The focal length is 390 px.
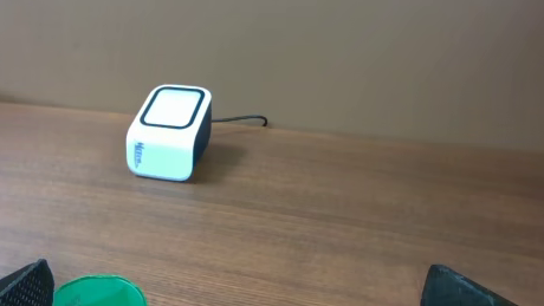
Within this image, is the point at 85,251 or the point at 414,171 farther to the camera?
the point at 414,171

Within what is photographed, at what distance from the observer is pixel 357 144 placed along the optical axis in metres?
0.59

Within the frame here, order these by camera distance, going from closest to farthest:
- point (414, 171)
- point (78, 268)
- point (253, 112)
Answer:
point (78, 268) < point (414, 171) < point (253, 112)

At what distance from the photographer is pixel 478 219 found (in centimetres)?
44.3

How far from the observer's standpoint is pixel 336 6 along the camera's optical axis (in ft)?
1.79

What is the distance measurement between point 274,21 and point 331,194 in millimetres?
272

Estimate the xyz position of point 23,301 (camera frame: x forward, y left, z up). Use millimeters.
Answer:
(78, 54, -32)

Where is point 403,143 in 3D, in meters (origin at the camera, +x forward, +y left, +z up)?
(0.602, -0.199, 0.015)

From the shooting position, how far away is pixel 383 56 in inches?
22.43

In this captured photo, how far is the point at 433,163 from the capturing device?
21.76 inches

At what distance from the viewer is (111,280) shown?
0.730ft

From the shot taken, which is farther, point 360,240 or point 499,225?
point 499,225

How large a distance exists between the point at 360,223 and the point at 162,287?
0.21m

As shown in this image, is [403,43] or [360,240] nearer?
[360,240]

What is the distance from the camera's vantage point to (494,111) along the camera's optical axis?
23.01 inches

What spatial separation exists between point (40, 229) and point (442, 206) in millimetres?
443

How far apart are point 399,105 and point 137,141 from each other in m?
0.39

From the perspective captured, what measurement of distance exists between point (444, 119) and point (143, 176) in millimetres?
447

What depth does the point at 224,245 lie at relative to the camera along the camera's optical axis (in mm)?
378

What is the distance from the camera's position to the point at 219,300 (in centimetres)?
31.8

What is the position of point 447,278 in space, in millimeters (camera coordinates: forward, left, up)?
(89, -39, -28)

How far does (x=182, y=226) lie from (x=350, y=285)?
0.17m

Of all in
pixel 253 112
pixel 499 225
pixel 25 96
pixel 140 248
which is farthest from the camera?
pixel 25 96
